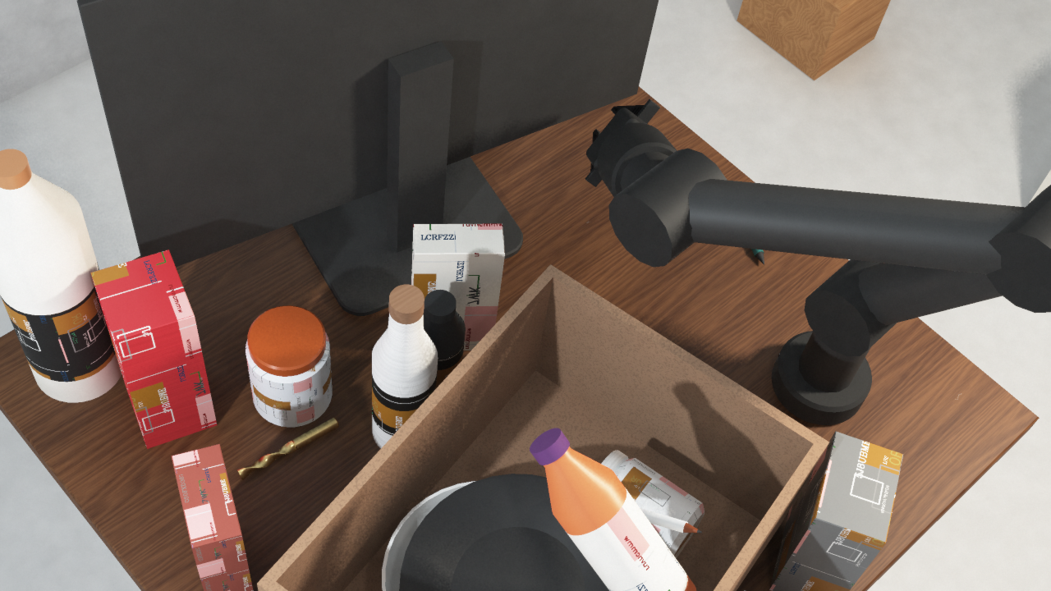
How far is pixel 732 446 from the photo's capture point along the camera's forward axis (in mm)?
1225

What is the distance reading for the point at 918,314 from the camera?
46.22 inches

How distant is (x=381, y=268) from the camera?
55.25 inches

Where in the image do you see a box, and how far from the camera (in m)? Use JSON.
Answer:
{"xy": [461, 270], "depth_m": 1.247}

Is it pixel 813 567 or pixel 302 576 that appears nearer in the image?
pixel 302 576

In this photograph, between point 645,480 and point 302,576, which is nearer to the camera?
point 302,576

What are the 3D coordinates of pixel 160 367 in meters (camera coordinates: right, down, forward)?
(-0.325, 0.064, 1.170)

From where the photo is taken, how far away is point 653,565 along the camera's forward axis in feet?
3.49

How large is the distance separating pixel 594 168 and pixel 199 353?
1.424ft

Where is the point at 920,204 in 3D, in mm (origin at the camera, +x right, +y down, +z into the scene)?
(321, -74, 1065)

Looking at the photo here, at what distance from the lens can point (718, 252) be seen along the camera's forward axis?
147.1 centimetres

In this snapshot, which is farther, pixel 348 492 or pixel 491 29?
pixel 491 29

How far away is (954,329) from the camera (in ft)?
8.33

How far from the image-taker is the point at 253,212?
1280 mm

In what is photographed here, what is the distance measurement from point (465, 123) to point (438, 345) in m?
0.25

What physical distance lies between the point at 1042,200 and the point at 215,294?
0.81 m

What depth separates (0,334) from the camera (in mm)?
2338

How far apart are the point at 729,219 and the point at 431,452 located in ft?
1.12
